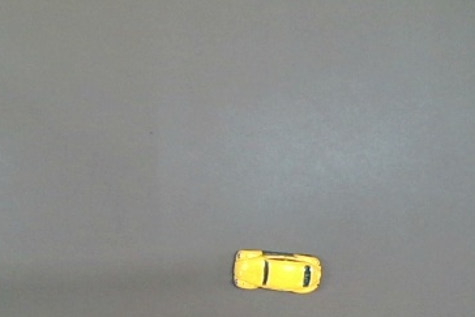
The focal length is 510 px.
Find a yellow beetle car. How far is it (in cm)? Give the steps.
Location: (257, 268)
Edges: (233, 268), (320, 274)
Apparent size = √((320 − 233)² + (274 − 268)²) = 87 px
Physical size ≈ 10.8 cm
Distance = focal length × physical size / apparent size = 510 × 10.8 / 87 = 63.3 cm
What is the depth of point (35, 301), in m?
0.645
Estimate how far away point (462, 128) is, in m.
0.630
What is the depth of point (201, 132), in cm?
63.2
